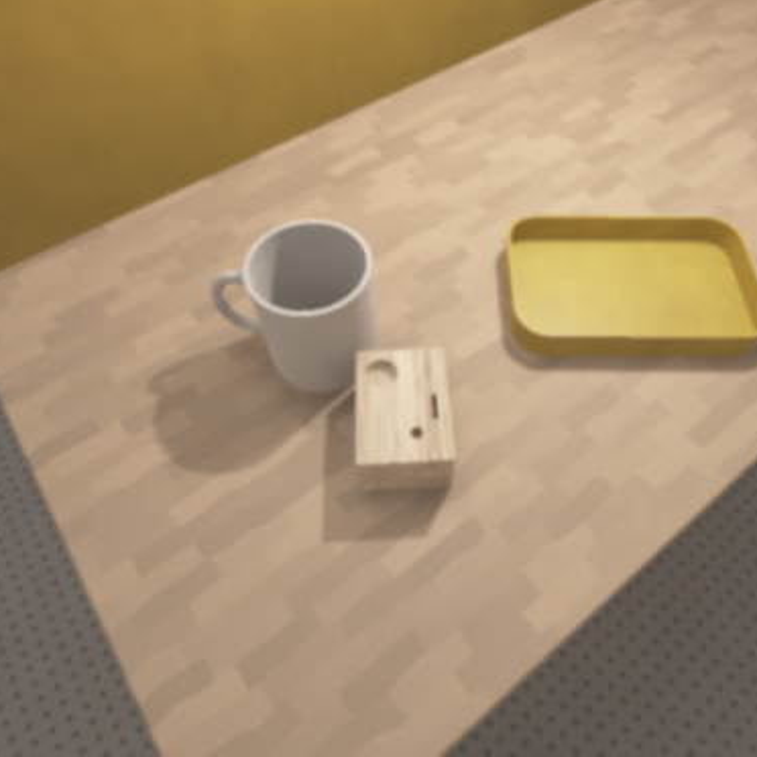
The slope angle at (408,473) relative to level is 90 degrees.
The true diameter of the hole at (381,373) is 2.5 centimetres.
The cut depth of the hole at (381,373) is 0.8 centimetres.
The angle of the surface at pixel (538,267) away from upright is 90 degrees.
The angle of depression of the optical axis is 58 degrees.
